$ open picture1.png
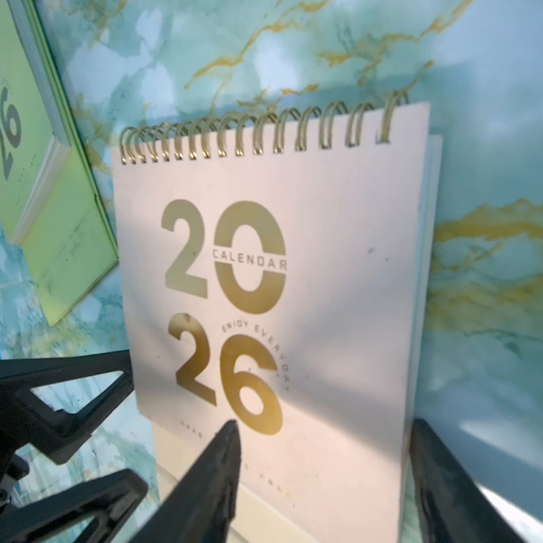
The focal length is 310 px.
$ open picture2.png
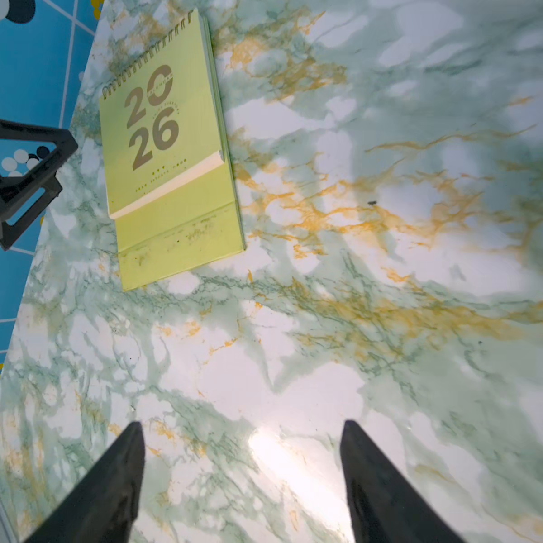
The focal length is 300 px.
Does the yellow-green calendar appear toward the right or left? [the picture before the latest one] left
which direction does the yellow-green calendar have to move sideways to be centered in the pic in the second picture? right
